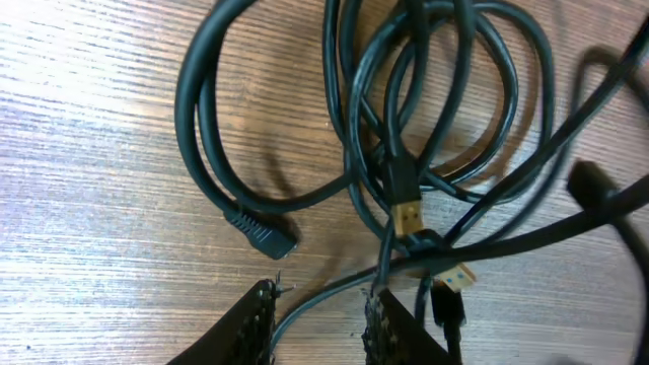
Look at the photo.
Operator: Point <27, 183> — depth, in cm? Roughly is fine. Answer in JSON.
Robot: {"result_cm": 13}
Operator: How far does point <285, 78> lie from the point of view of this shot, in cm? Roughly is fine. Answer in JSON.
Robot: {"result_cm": 14}
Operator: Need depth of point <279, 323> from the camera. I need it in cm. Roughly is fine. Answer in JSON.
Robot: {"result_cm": 17}
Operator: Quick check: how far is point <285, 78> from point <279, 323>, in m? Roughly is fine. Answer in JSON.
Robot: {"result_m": 0.12}
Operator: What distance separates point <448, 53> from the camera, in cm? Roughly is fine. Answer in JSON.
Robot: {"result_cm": 15}
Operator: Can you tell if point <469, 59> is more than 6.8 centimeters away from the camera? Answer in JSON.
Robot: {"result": true}
